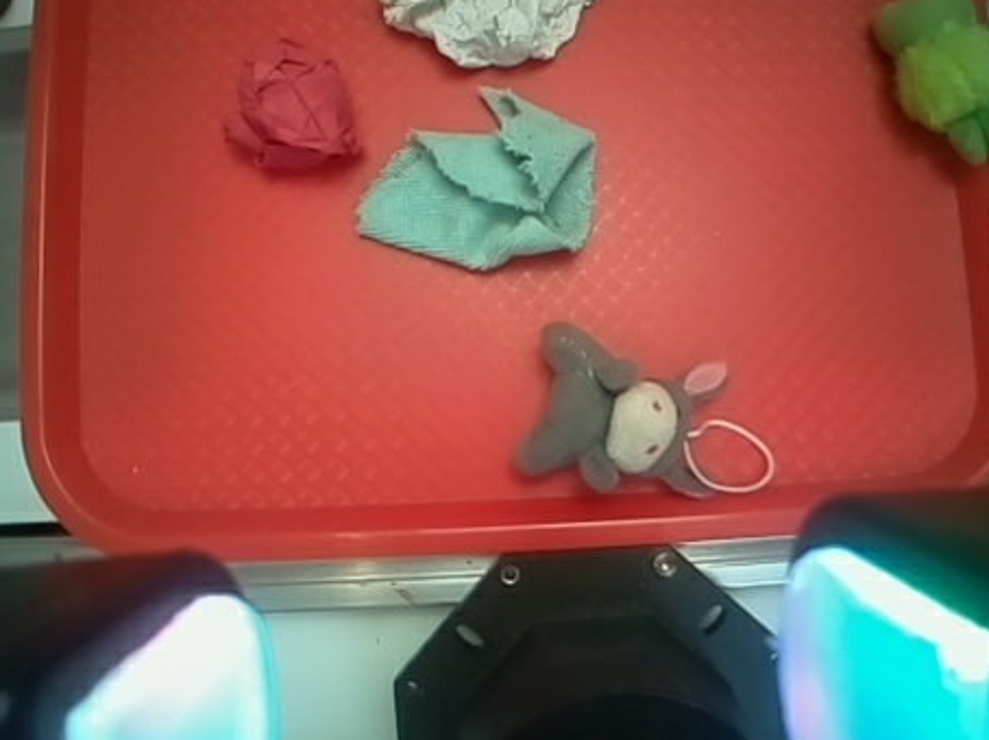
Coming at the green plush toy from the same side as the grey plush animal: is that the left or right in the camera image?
Left.
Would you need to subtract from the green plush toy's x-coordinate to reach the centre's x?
Yes.
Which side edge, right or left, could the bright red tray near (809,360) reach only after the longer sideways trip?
Left.
